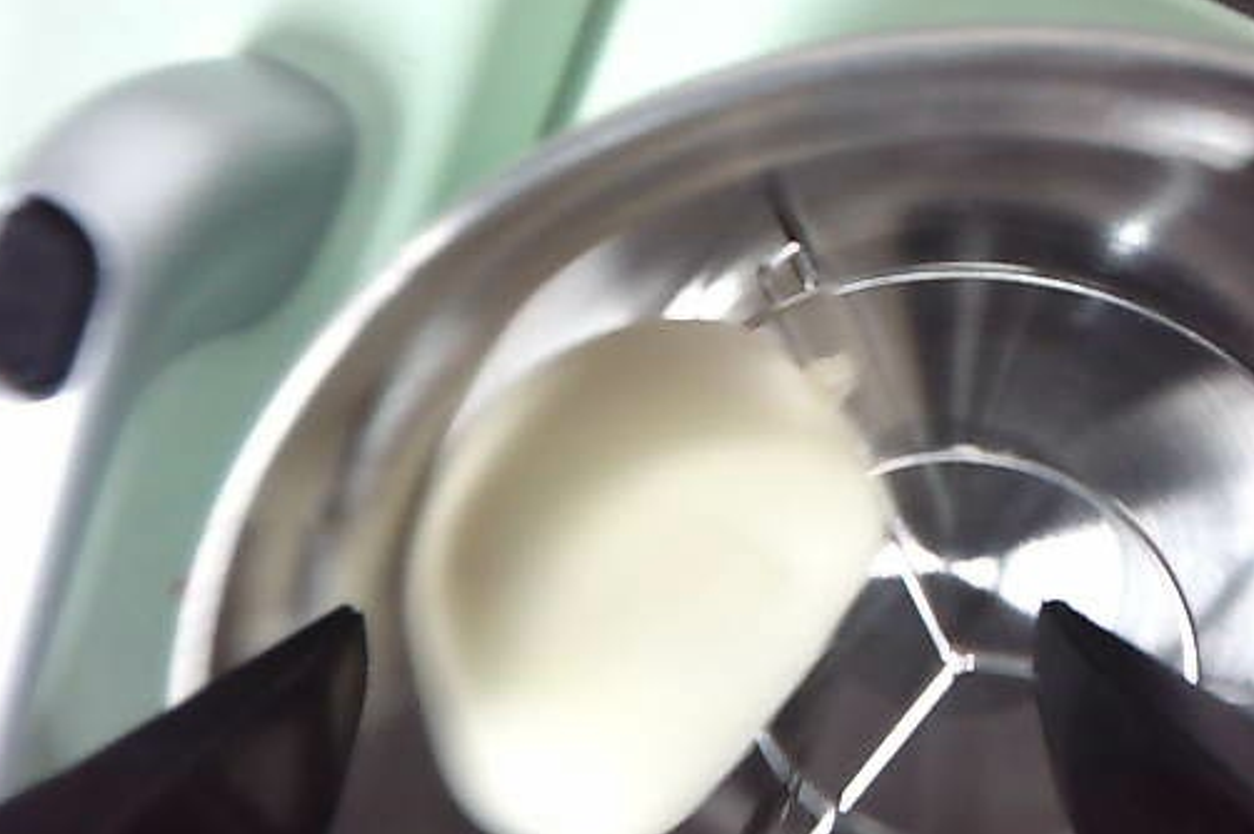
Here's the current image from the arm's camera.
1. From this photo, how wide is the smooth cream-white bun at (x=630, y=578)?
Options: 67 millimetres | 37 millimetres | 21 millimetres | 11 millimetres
67 millimetres
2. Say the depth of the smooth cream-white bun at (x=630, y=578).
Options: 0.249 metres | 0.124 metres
0.124 metres
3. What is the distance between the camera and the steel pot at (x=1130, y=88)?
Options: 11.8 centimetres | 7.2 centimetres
11.8 centimetres
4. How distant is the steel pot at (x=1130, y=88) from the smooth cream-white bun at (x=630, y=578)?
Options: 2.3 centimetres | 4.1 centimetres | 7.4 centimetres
7.4 centimetres
